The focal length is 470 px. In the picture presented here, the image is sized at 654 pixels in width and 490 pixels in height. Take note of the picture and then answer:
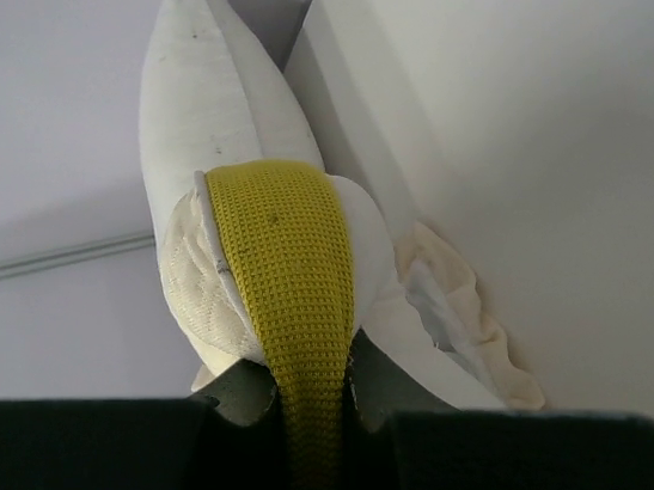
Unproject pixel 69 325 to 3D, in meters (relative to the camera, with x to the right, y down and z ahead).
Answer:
(-0.528, 0.166, 0.960)

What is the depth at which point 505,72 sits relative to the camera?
0.998ft

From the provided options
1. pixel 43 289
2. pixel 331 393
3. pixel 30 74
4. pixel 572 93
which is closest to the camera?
pixel 331 393

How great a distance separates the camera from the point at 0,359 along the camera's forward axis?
902mm

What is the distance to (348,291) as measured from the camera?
0.296ft

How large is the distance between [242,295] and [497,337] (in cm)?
30.6

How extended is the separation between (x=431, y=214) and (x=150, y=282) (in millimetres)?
806

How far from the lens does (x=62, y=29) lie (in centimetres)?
45.8

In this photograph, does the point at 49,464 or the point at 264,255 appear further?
the point at 264,255

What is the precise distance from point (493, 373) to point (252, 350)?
0.321 metres

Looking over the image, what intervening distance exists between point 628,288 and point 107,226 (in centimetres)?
91.5

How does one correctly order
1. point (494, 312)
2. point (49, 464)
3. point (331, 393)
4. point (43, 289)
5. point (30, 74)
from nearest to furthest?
point (49, 464), point (331, 393), point (494, 312), point (30, 74), point (43, 289)

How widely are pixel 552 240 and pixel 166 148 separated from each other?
0.346 meters

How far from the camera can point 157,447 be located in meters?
0.032

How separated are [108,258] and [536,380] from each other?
3.079 feet

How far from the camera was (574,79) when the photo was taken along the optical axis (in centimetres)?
26.3

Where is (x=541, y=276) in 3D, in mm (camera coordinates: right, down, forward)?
(145, 21, 314)

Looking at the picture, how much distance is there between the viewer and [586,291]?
0.935 ft

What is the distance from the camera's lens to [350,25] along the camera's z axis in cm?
44.9

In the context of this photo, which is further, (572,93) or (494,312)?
(494,312)

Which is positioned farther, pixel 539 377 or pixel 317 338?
pixel 539 377

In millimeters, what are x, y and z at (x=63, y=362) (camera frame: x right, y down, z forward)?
(-527, 236, 936)

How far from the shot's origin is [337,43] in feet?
1.569
